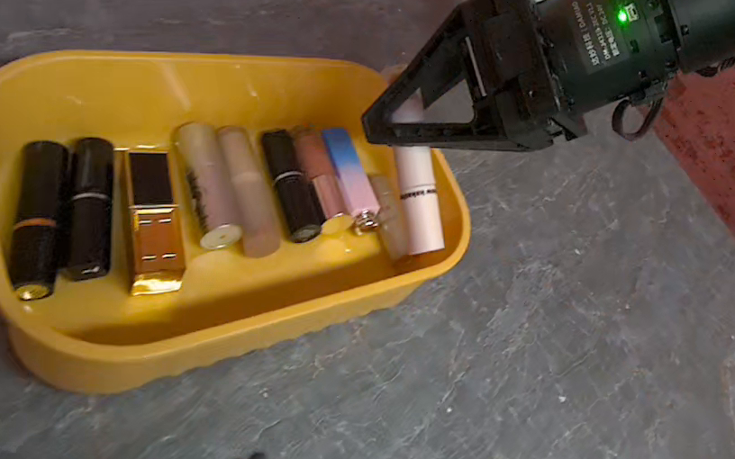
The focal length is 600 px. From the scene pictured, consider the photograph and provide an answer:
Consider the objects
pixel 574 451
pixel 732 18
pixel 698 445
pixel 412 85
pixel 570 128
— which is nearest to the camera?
pixel 732 18

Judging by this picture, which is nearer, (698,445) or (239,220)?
(239,220)

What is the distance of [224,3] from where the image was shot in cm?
52.4

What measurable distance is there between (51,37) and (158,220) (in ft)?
0.517

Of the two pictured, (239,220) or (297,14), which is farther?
(297,14)

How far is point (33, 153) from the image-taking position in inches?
14.83

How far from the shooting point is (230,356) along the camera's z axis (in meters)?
0.362

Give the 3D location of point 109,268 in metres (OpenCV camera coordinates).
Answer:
(-0.122, 0.015, 0.363)

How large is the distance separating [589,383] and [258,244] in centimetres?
26.4

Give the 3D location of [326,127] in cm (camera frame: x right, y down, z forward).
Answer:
(-2.5, -7.3, 47.2)

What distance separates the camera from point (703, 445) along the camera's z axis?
0.472 meters

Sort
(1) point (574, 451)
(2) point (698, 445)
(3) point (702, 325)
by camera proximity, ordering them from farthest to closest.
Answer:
(3) point (702, 325), (2) point (698, 445), (1) point (574, 451)

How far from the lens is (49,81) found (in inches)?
14.19

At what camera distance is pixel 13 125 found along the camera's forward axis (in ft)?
1.185

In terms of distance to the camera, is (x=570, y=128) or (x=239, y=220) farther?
(x=239, y=220)

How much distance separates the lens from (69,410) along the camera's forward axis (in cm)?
34.2

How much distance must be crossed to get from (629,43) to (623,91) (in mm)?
23

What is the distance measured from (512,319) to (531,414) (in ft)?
0.223

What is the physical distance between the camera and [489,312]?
463 millimetres

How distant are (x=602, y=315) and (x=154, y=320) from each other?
337mm

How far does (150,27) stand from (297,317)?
26.0 cm

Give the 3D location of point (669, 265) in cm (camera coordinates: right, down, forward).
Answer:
(31.1, 3.8, 58.2)

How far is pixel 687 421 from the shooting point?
0.480 meters
